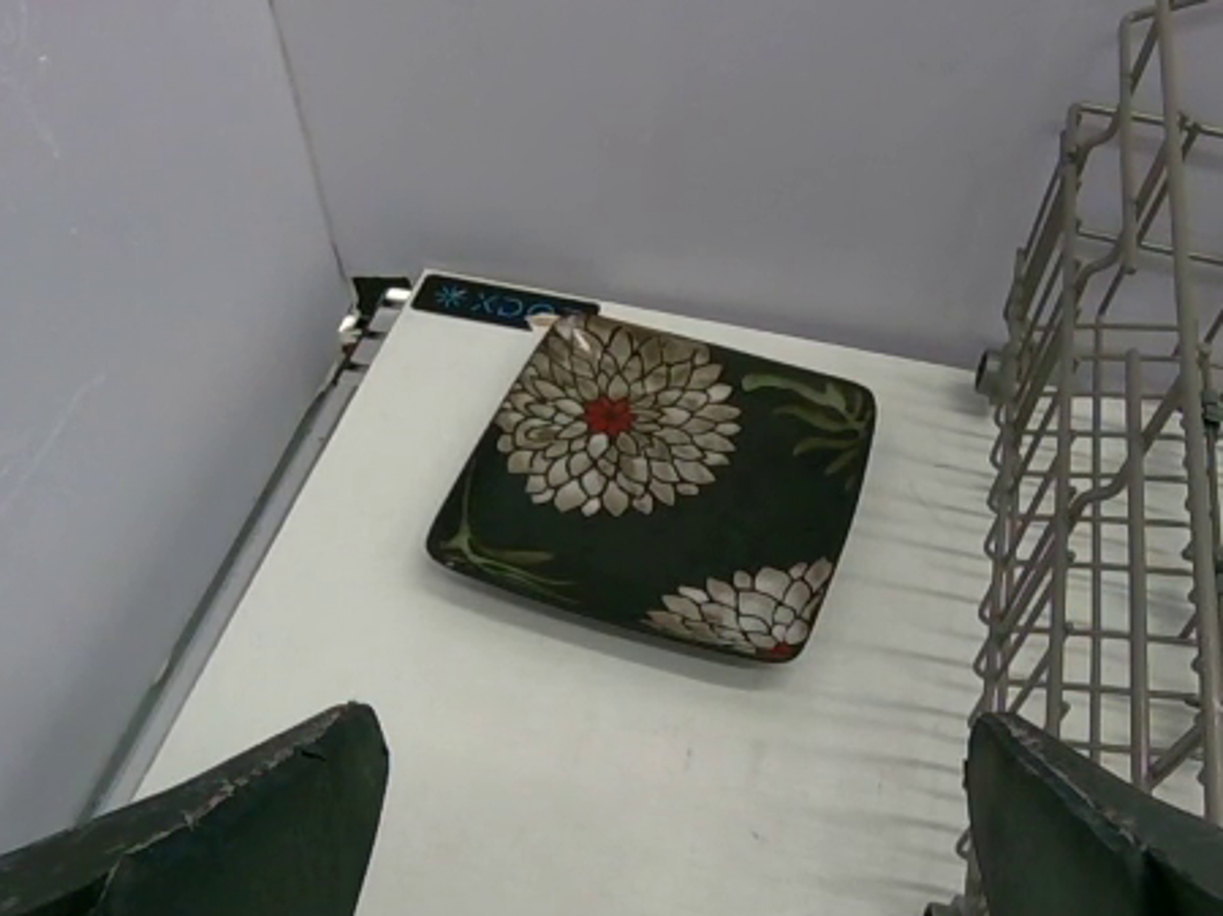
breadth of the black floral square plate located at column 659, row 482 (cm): 19.3
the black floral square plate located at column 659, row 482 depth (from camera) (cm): 56.0
